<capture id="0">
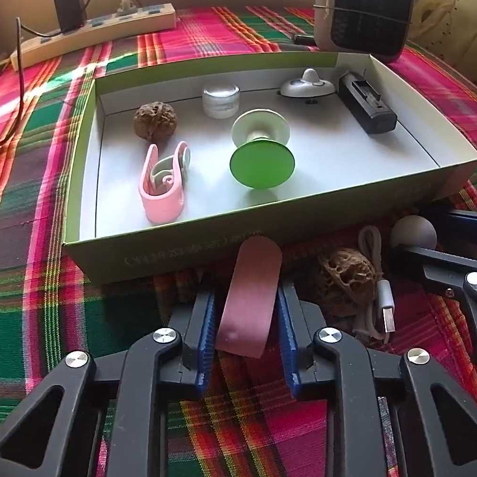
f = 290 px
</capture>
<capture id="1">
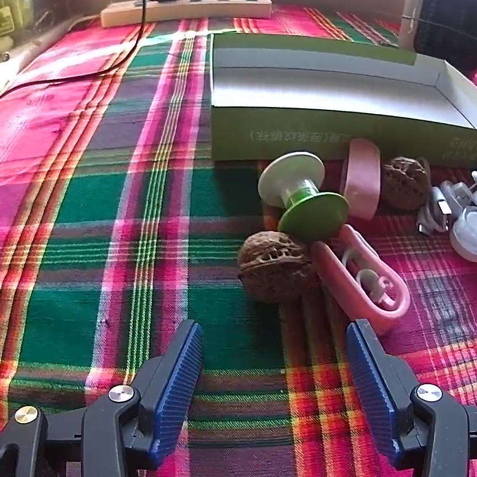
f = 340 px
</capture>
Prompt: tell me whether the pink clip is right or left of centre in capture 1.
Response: right

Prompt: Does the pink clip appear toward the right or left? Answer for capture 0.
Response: left

